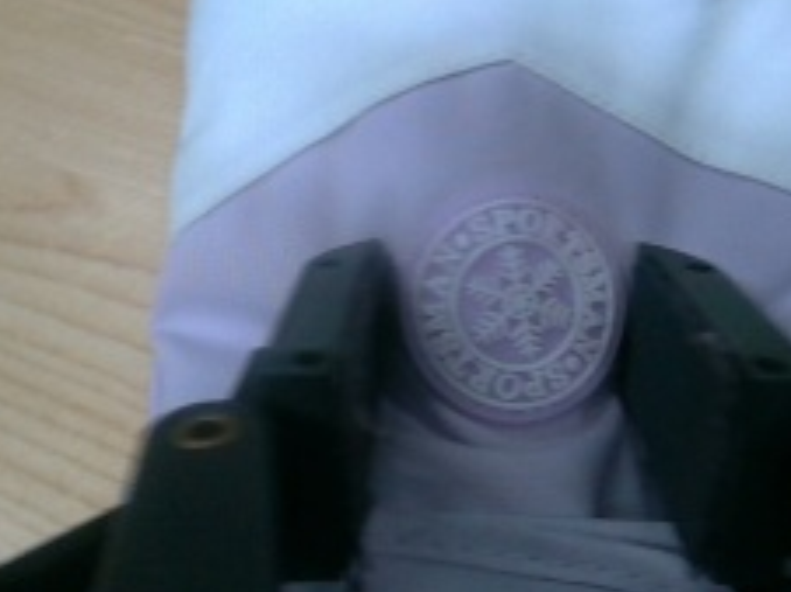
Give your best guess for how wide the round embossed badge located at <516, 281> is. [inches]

about 1.0 inches

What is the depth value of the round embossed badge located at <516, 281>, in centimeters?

about 9.1 centimeters

